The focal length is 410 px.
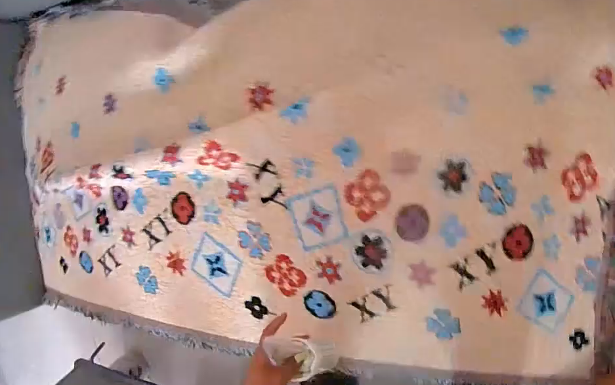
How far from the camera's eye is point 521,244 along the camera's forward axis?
50.7 centimetres

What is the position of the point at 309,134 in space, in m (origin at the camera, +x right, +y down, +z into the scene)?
(0.001, -0.081, 0.563)

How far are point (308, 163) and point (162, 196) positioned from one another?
0.268 m

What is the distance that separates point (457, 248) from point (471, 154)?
0.135 m

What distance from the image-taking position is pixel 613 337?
19.23 inches

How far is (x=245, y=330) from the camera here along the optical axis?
695mm

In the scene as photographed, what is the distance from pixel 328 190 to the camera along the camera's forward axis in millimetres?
571

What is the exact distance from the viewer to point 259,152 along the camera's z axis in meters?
0.591

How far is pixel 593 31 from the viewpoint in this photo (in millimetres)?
441

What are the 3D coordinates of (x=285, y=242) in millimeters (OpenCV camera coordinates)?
(-33, 74, 610)

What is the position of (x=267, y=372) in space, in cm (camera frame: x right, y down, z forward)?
(-6.3, 23.7, 50.7)

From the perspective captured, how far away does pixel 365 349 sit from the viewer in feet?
2.010

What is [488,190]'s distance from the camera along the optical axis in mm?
509

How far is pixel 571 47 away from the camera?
453 millimetres

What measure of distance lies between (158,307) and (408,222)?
524 mm
